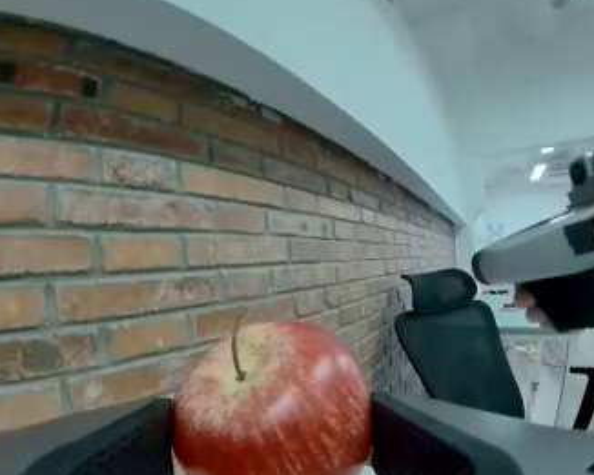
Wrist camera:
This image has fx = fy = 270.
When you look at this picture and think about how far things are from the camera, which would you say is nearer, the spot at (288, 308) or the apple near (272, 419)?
The apple near (272, 419)
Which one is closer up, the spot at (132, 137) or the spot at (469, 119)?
The spot at (132, 137)
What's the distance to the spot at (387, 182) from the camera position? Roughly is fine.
1097 millimetres
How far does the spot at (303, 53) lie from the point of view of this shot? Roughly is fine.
451 millimetres
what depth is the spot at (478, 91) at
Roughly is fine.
2511 millimetres
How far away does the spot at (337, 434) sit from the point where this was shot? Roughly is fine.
65 millimetres
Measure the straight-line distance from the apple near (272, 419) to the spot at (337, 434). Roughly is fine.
20 millimetres
